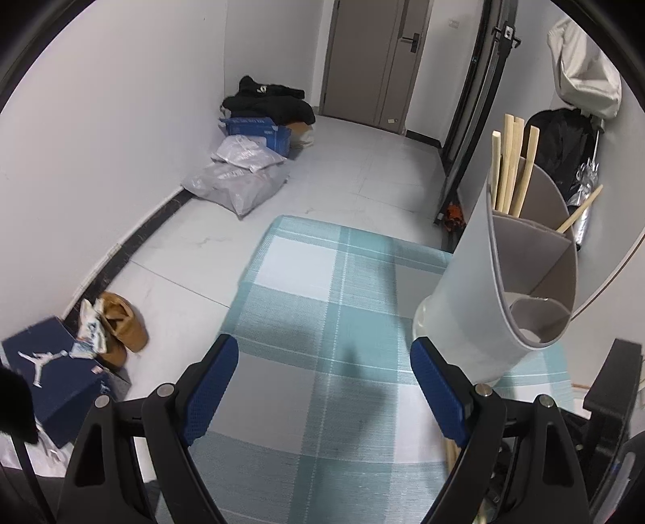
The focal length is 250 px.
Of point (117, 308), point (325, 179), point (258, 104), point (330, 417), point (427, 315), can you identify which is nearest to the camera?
point (330, 417)

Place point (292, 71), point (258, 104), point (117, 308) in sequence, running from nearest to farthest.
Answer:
point (117, 308), point (258, 104), point (292, 71)

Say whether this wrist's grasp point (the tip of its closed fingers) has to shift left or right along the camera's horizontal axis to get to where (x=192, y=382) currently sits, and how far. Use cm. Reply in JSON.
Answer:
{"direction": "left", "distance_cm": 4.5}

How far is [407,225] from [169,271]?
0.97 meters

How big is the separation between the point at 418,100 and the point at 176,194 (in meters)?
2.12

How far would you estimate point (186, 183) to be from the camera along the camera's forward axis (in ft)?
3.00

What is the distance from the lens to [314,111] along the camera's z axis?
6.857 ft

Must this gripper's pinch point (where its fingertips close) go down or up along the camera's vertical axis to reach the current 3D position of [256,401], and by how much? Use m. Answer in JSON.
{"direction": "down", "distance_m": 0.061}

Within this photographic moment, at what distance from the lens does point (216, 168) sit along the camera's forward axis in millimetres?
970

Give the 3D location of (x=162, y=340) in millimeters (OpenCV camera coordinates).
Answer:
(-450, 185, 581)

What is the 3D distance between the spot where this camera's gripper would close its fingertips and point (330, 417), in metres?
0.08

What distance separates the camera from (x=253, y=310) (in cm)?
21.8

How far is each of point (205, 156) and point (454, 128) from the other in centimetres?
194.0

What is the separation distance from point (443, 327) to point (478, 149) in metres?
1.18

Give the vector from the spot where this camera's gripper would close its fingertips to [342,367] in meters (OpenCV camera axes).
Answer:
(0.017, 0.042, 0.066)

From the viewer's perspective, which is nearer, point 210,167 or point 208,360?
point 208,360

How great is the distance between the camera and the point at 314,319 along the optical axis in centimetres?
22.4

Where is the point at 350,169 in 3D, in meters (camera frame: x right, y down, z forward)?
(0.162, -0.614, 1.346)

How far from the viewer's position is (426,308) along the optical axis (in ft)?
0.69

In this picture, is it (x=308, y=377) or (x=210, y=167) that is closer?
(x=308, y=377)

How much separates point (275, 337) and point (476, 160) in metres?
1.22

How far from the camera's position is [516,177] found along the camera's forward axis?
0.13 metres

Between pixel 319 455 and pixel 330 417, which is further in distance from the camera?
pixel 330 417

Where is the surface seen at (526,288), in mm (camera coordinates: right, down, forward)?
(181, 12, 165)

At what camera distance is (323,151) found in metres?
1.47

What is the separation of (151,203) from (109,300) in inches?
17.35

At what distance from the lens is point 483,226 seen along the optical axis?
121mm
